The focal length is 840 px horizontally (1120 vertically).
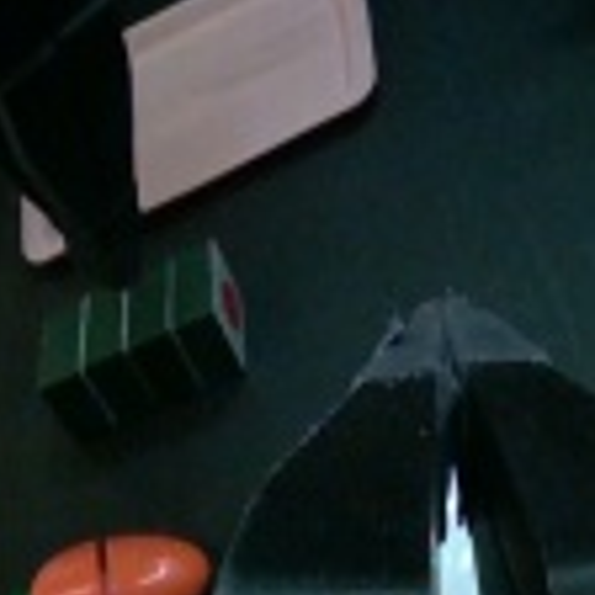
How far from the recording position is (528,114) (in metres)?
0.438

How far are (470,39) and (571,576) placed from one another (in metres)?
0.444

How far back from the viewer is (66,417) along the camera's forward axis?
40.6 centimetres

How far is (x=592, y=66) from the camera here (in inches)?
17.35

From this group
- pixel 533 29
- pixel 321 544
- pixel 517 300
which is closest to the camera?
pixel 321 544

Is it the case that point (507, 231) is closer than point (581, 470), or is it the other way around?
point (581, 470)

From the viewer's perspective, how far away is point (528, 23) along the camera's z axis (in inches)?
18.86

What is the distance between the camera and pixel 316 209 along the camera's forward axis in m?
0.457

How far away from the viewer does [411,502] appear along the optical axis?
86 mm

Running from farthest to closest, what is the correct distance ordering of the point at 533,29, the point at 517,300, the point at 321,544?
the point at 533,29, the point at 517,300, the point at 321,544

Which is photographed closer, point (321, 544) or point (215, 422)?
point (321, 544)

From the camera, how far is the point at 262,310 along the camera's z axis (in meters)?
0.431

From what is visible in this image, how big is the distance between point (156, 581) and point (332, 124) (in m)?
0.235

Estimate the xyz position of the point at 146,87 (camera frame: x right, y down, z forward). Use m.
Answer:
(-0.100, -0.106, 0.571)

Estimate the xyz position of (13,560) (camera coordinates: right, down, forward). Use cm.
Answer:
(-12.9, 9.0, 40.4)

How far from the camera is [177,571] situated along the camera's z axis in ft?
1.104

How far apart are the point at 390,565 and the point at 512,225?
1.120 feet

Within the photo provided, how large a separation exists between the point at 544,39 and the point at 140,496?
0.943 feet

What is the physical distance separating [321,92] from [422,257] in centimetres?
12.9

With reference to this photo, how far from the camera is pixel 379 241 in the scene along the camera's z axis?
428mm

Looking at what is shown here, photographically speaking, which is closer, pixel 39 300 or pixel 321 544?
pixel 321 544

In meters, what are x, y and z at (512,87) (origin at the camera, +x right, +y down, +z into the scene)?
(0.120, -0.088, 0.454)

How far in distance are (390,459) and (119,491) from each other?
325 millimetres
